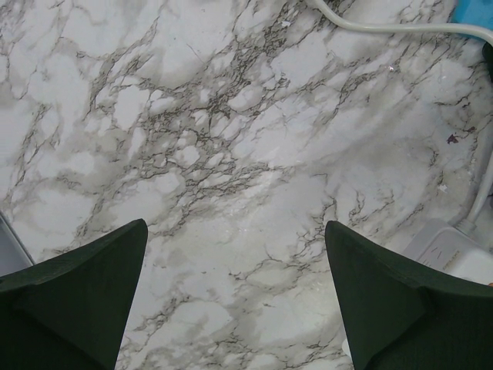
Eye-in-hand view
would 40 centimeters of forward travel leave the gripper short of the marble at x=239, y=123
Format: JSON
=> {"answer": false}
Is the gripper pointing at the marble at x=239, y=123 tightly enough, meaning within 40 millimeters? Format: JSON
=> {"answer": false}
